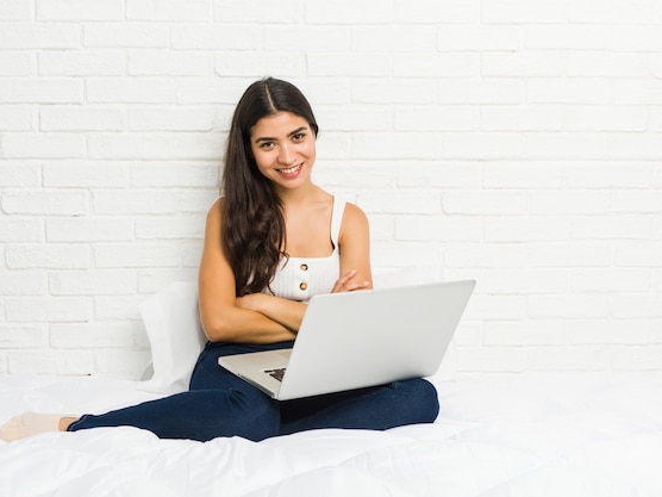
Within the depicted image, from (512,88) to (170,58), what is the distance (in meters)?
1.04

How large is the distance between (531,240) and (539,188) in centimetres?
16

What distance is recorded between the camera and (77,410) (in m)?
1.90

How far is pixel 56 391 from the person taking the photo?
80.7 inches

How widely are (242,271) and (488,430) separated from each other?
836mm

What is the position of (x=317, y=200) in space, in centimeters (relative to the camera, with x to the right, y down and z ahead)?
(-4, -14, 228)

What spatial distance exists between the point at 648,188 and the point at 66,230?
180 cm

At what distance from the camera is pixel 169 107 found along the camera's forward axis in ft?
7.82

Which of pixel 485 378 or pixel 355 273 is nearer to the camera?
pixel 355 273

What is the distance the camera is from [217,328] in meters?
2.02

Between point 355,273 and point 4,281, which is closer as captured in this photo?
point 355,273

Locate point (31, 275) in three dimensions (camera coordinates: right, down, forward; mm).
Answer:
(-917, 84, 2440)

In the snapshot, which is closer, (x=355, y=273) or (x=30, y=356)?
(x=355, y=273)

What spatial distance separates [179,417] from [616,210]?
153 cm

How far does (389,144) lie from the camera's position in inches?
94.9

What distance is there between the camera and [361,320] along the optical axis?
5.04ft

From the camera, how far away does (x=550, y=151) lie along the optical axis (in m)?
2.42

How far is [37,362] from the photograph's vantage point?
2.47 metres

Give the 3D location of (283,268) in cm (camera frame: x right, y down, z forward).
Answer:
(-13, 6, 216)

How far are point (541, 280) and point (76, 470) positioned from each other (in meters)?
1.60

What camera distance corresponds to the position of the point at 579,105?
242 cm
